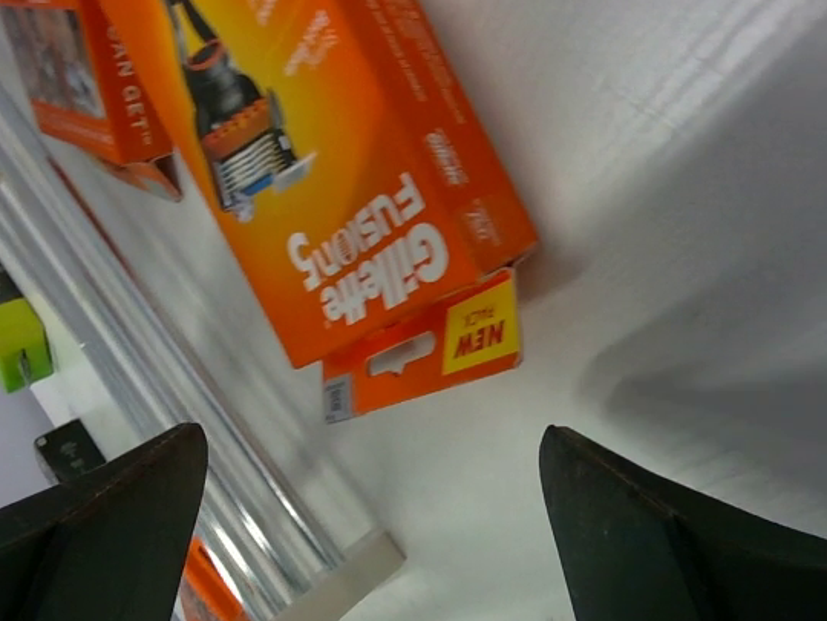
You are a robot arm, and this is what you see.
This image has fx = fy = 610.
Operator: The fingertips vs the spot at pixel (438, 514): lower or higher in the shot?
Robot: higher
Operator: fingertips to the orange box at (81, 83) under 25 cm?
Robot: yes
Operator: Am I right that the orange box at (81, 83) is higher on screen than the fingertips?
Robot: yes
